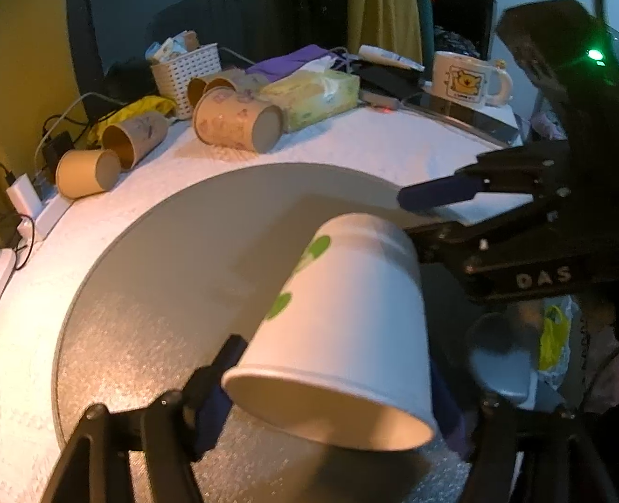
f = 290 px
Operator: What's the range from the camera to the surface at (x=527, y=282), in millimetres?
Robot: ~79 mm
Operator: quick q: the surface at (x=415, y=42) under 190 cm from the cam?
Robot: yes
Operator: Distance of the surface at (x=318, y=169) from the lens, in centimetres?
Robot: ~25.2 cm
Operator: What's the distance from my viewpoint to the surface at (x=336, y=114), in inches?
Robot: ~13.4 in
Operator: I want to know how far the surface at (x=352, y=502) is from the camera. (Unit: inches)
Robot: ~3.4 in
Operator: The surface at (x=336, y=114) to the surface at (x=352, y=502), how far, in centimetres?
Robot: ~38.4 cm
